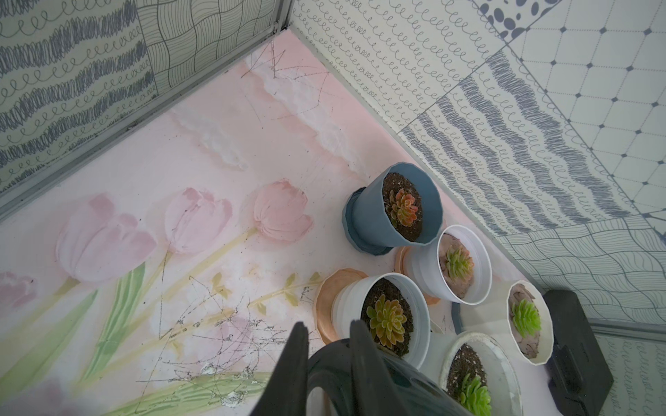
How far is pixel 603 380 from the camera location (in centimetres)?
59.6

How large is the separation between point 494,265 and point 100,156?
0.859 m

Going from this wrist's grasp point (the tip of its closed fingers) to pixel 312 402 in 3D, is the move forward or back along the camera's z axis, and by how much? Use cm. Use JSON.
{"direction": "back", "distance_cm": 1.9}

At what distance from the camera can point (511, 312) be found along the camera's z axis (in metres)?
0.451

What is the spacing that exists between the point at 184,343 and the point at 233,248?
0.436 feet

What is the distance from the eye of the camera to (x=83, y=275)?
0.293 metres

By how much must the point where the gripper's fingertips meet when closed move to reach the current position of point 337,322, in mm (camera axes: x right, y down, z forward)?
(14, 121, 260)

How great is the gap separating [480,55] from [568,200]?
14.17 inches

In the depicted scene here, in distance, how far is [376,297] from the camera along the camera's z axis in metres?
0.351

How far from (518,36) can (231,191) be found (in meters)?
0.527

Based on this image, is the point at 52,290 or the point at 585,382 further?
the point at 585,382

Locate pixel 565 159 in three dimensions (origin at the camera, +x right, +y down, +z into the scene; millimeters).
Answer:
(467, -78, 458)

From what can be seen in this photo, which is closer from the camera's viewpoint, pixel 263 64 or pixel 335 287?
pixel 335 287

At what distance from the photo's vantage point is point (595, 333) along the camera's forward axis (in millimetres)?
695

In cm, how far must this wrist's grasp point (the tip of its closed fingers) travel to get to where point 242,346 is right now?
31.6

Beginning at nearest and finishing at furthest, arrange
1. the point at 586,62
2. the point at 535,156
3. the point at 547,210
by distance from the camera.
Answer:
the point at 586,62
the point at 535,156
the point at 547,210

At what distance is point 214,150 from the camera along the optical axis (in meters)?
0.400

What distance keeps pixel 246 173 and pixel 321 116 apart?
0.209m

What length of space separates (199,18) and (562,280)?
1045 millimetres

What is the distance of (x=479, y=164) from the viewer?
1.841ft

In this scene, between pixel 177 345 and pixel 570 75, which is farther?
pixel 570 75

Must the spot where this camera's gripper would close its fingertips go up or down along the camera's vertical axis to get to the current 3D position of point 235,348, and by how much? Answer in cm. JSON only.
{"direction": "down", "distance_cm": 14.8}

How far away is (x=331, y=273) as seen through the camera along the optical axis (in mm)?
429

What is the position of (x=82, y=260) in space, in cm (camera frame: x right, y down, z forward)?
(-31.3, 7.0, 29.7)

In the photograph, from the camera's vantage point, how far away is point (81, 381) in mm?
270

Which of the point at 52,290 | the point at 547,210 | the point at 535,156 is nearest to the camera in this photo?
the point at 52,290

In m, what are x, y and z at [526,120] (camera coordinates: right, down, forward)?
(0.381, -0.148, 0.450)
